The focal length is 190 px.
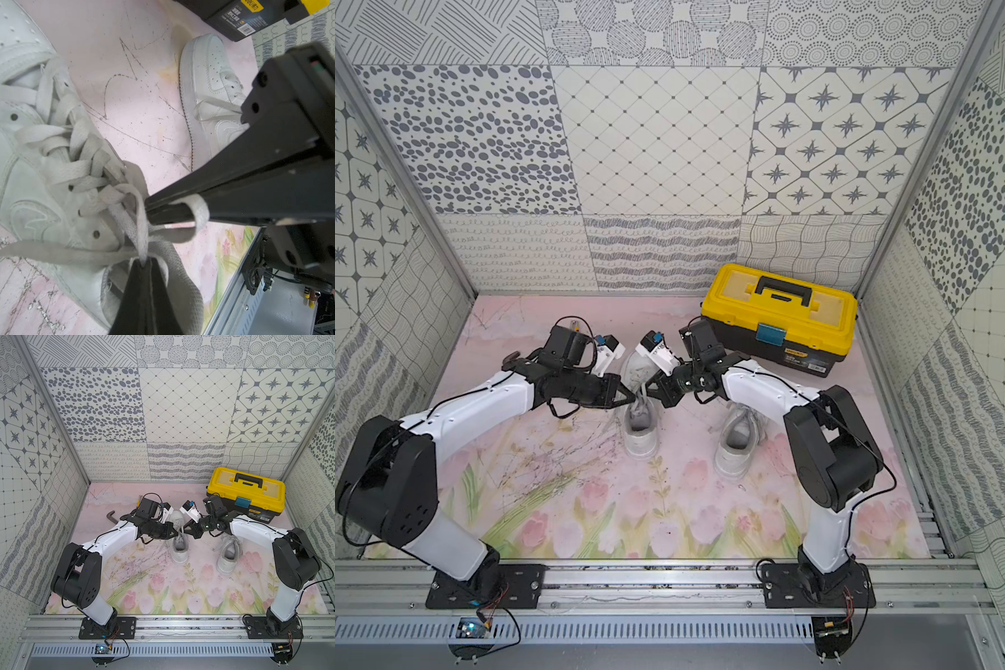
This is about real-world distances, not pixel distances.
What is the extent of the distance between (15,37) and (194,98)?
23.0cm

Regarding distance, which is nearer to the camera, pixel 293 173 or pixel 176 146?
pixel 293 173

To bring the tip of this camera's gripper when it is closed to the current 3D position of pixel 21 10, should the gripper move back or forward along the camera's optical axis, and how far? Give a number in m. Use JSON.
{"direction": "forward", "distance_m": 0.021}

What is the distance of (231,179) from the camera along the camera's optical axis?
0.293 ft

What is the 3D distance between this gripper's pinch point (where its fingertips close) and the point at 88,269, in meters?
0.033

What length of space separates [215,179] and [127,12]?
255 mm

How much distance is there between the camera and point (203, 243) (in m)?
0.339

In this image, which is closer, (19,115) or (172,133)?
(19,115)

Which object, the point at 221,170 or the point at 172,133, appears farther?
the point at 172,133

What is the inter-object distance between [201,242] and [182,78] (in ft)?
0.843

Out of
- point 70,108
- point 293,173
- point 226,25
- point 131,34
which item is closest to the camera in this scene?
point 293,173

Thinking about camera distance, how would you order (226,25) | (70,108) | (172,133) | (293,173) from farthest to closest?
1. (226,25)
2. (172,133)
3. (70,108)
4. (293,173)

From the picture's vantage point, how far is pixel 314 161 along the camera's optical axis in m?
0.082

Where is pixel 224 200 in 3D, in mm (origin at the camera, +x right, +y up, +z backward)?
(24, -14, -87)

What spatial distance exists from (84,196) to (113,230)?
0.076 ft

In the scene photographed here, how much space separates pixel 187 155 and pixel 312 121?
0.232 metres

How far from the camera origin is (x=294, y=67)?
0.308ft

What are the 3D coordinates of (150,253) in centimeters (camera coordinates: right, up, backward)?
(-1.0, -4.3, -10.0)

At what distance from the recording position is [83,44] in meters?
0.193

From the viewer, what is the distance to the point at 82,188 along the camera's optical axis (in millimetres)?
97

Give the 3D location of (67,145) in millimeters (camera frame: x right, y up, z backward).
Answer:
(-58, 12, -102)

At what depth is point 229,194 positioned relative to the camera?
0.283 feet

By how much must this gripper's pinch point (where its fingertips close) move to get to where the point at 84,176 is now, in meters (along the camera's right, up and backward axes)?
(-0.034, 0.044, -0.005)

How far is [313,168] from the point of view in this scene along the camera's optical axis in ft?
0.265

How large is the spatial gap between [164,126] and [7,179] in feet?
0.692

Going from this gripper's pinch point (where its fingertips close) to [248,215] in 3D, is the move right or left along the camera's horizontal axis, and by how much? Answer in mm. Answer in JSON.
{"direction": "right", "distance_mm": 46}

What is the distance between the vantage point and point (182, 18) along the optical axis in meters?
0.318
